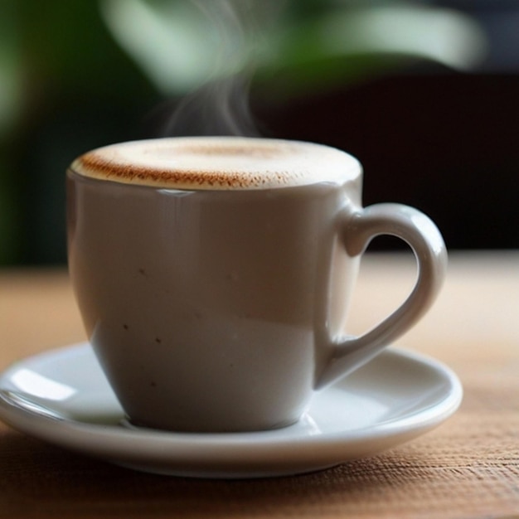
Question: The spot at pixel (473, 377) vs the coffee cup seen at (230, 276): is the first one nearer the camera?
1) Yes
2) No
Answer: 2

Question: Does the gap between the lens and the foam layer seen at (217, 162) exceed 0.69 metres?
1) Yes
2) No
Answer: 2

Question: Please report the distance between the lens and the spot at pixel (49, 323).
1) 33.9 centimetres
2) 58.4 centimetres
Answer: 2

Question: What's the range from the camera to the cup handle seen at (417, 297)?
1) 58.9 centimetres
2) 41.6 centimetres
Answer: 2

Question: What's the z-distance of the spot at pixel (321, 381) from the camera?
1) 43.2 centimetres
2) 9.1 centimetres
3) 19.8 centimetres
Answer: 1

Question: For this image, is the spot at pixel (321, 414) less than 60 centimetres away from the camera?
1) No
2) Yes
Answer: 2

